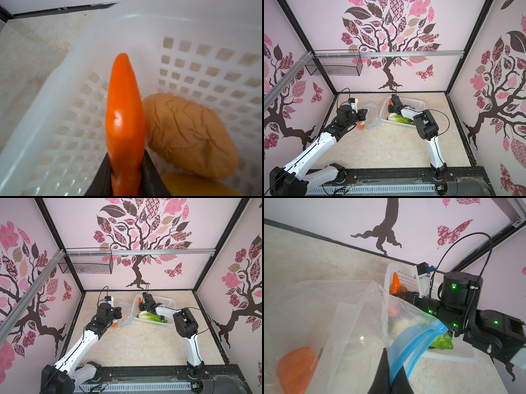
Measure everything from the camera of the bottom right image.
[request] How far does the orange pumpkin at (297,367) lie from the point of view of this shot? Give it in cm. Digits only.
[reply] 19.5
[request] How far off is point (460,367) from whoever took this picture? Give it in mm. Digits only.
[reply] 463
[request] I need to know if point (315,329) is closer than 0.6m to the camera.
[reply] yep
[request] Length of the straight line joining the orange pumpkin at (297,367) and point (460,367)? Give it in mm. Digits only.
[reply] 535
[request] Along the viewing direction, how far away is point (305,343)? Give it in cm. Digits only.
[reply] 24.8
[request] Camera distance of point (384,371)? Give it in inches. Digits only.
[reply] 2.7
